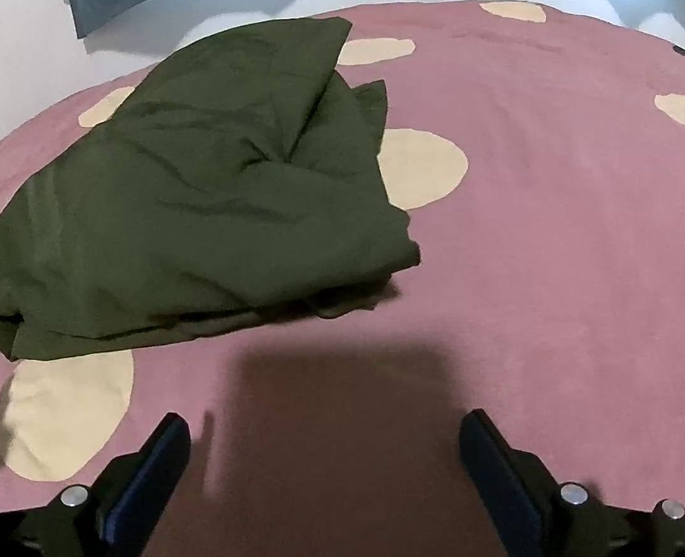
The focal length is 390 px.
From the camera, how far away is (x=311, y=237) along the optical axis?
5.32 inches

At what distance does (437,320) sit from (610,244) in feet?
0.35

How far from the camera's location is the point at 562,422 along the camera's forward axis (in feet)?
0.40

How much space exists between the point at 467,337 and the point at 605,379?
0.06 metres

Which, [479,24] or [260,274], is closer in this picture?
[260,274]

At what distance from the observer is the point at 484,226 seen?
0.624 feet

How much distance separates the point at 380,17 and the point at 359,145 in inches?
16.17

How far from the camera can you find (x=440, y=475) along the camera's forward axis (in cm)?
11.9

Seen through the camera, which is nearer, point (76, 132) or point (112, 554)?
point (112, 554)

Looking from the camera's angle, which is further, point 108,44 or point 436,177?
point 108,44

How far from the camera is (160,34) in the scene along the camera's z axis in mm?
688

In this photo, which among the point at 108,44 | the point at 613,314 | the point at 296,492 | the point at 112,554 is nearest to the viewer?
the point at 112,554

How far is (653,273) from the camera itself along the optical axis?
0.15m

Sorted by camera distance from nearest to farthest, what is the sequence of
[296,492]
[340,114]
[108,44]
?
[296,492], [340,114], [108,44]

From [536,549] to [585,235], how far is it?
0.545ft

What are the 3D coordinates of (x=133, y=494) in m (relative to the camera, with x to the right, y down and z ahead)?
(-0.047, 0.047, 0.068)

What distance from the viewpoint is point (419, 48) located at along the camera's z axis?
14.52 inches

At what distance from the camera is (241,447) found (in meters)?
0.14

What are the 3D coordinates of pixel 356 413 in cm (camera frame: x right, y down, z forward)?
(0.5, 5.0, 13.9)

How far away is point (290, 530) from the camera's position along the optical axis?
11.3cm

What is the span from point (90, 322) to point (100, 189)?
6.3 cm

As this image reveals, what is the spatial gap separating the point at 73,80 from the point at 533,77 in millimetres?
1024

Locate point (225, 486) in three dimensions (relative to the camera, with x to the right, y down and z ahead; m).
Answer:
(-0.043, 0.076, 0.126)
